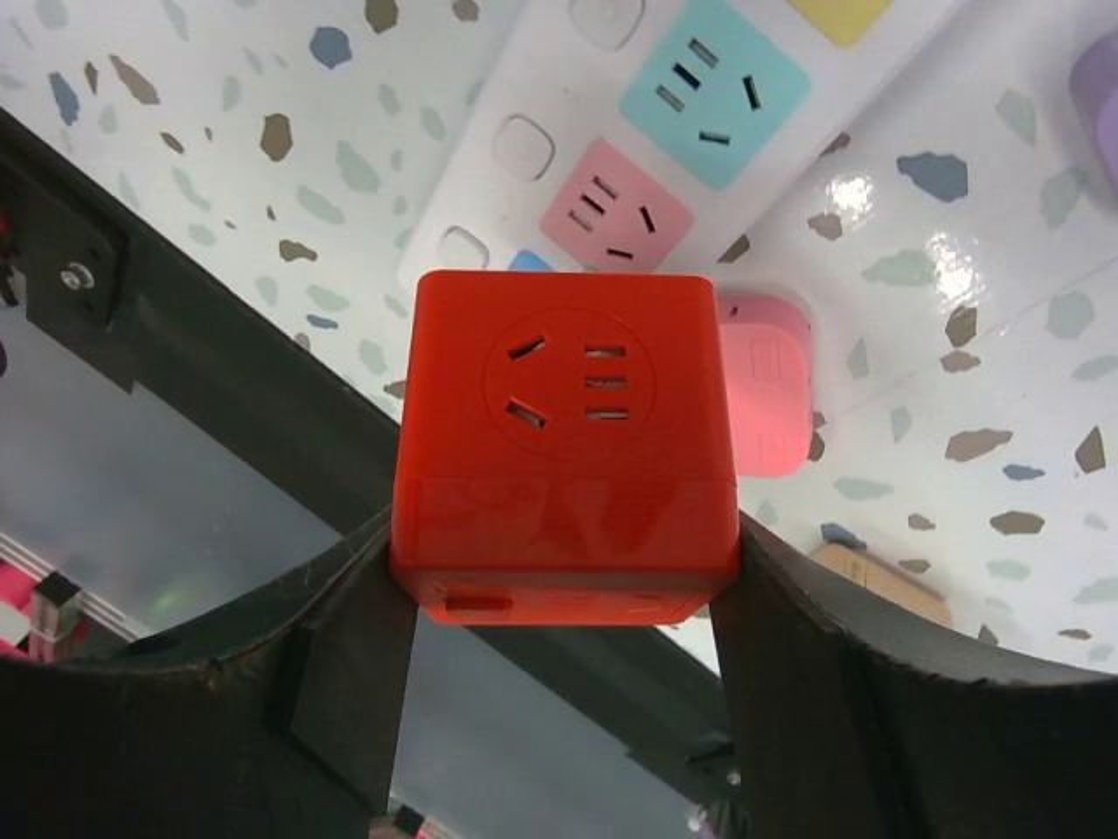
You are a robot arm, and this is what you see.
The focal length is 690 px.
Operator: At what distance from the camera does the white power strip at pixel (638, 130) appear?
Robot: 6.7 inches
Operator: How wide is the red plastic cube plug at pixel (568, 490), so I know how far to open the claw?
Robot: 2.3 inches
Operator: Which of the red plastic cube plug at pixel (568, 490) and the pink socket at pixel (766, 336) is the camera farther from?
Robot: the pink socket
